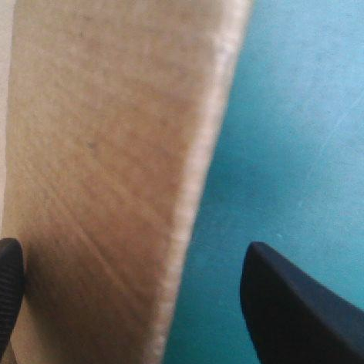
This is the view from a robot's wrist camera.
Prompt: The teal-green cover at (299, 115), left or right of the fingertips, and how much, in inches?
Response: 2.6 in to the right

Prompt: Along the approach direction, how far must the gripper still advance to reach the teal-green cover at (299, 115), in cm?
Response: approximately 4.5 cm

